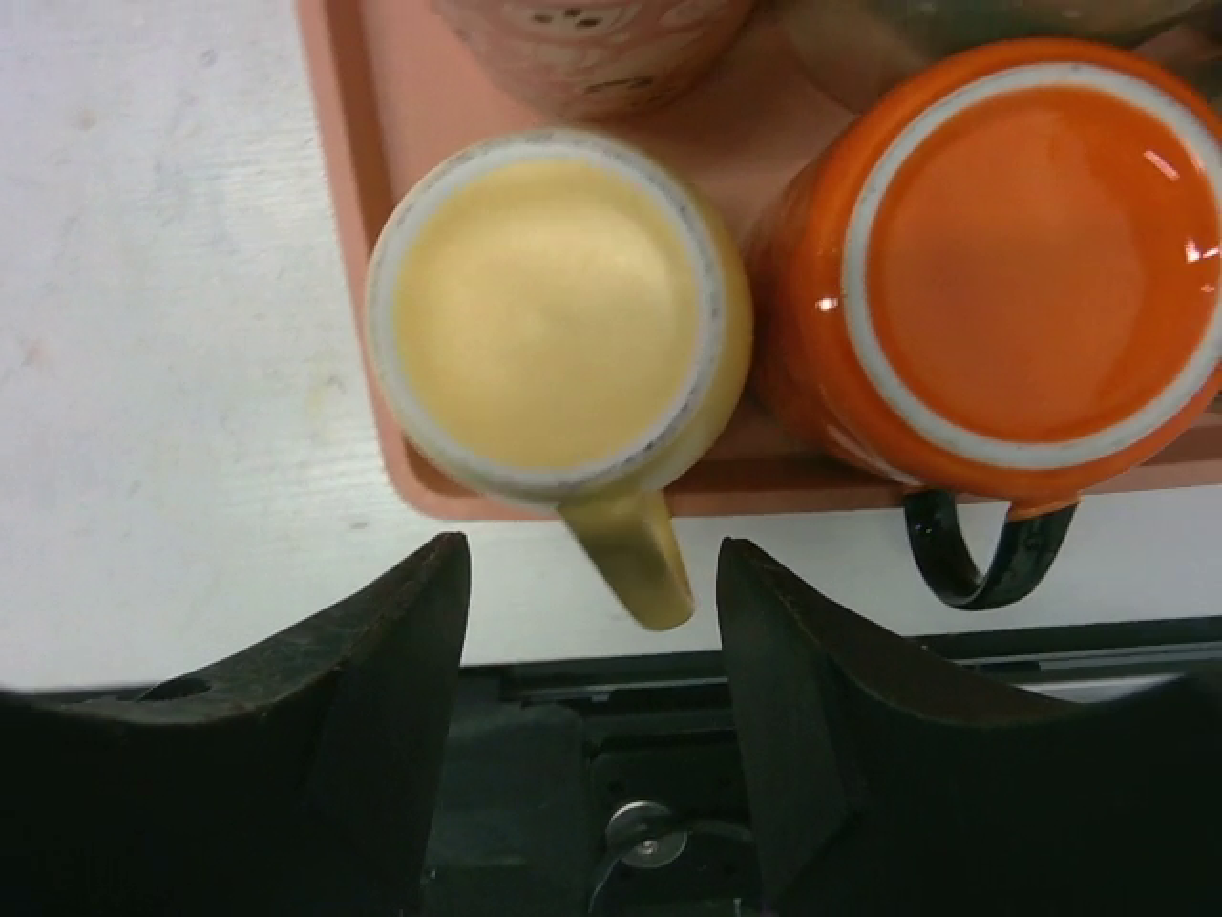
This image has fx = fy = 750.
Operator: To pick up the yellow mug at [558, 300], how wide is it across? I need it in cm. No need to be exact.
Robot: 6 cm
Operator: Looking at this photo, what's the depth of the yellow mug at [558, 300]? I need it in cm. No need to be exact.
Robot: It's 11 cm away.
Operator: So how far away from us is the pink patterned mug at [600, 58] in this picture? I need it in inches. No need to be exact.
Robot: 5 in, roughly.
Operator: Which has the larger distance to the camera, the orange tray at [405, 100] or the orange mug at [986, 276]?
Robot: The orange tray is further away.
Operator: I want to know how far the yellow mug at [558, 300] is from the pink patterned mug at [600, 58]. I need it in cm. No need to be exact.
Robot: 6 cm
